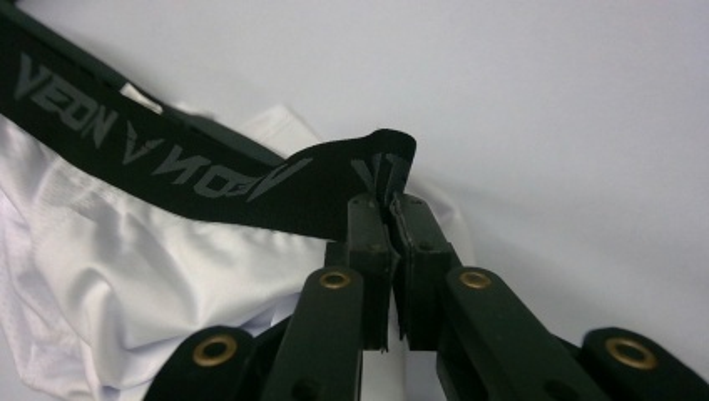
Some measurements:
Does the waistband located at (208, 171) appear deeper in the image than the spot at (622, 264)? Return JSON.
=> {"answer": true}
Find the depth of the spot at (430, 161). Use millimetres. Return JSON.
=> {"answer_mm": 164}
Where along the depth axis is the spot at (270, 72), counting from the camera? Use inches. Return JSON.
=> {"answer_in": 8}
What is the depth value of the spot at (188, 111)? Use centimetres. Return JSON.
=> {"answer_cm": 21}
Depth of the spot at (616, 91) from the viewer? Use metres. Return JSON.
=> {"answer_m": 0.16}
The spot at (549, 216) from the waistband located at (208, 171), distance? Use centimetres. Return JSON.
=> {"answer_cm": 14}
